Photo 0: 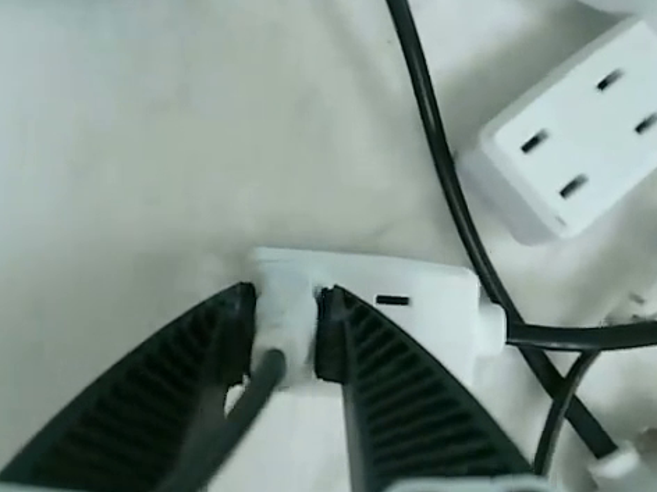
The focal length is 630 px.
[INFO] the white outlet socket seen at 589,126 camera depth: 0.126 m
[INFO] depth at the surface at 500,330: 0.137 m
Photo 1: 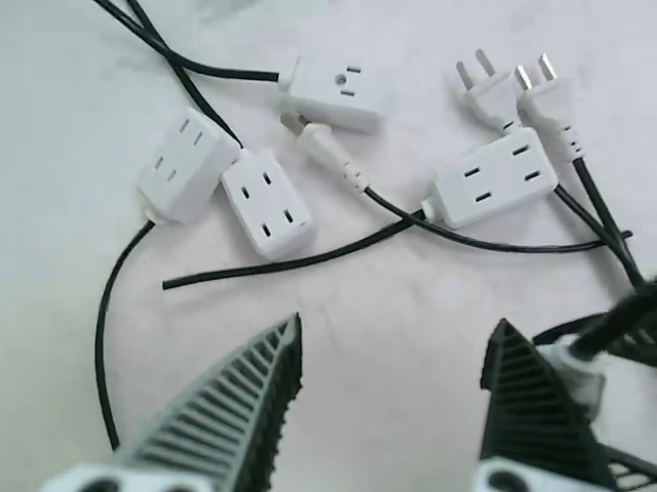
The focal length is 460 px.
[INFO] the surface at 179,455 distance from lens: 0.080 m
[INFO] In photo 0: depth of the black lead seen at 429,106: 0.135 m
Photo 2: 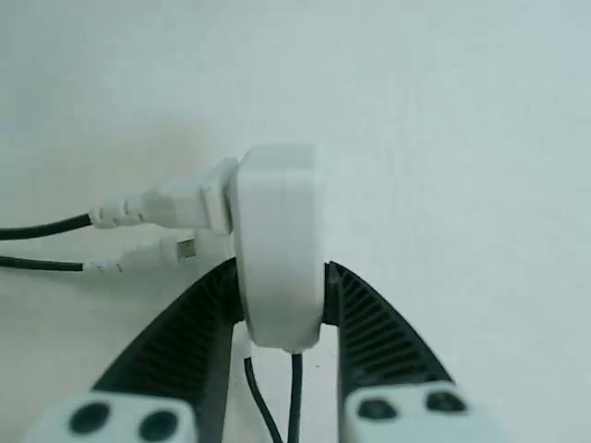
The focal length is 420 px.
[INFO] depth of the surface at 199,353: 0.092 m
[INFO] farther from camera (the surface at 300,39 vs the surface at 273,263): the surface at 300,39
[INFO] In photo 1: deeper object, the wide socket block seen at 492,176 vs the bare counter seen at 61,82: the bare counter
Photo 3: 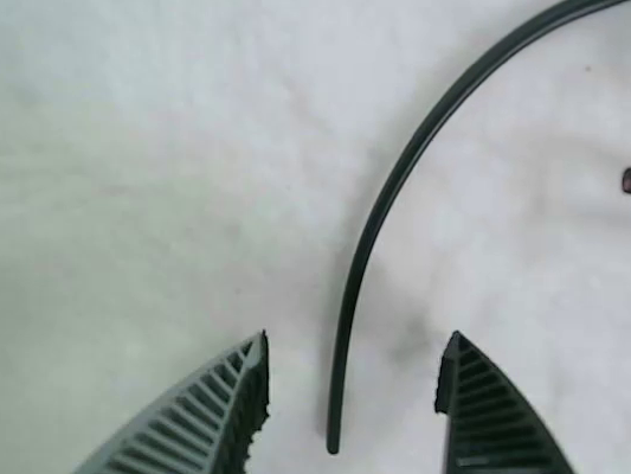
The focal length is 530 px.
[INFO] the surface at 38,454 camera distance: 0.139 m
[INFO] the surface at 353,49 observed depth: 0.115 m
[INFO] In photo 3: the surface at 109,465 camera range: 0.083 m
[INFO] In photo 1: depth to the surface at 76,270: 0.243 m
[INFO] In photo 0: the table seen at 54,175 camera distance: 0.135 m
